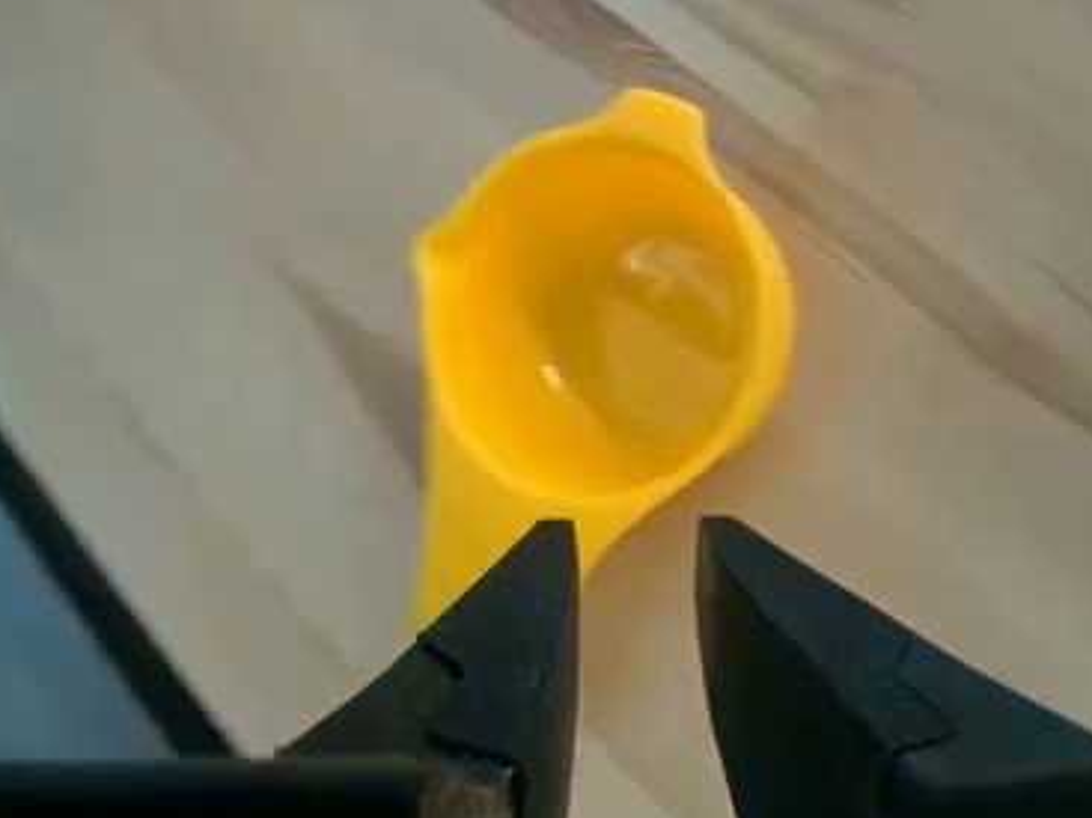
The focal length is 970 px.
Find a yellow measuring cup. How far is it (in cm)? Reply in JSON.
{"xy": [605, 290], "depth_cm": 21.8}
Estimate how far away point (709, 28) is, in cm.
21.0
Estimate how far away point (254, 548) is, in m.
0.280
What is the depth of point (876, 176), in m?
0.195
